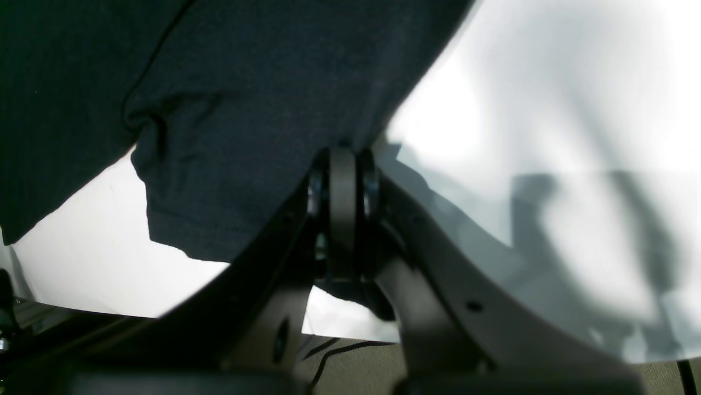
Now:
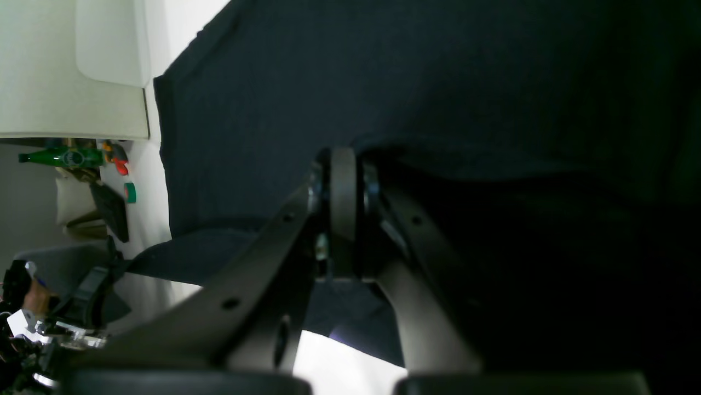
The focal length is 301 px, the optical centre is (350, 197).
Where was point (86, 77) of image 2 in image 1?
out of view
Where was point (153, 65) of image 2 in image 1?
out of view
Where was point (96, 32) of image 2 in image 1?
out of view
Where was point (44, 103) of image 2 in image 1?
out of view
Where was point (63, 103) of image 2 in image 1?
out of view
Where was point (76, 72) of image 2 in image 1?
out of view
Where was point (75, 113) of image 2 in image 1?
out of view
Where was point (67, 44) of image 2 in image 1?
out of view
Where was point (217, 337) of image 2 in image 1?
on the gripper
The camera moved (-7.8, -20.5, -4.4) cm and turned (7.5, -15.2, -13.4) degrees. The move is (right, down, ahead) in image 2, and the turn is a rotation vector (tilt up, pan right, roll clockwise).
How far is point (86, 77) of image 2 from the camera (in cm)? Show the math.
In image 1: out of view, so can't triangulate
Estimated depth ≈ 55.2 cm
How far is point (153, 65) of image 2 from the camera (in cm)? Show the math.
In image 1: out of view, so can't triangulate
Estimated depth ≈ 56.8 cm
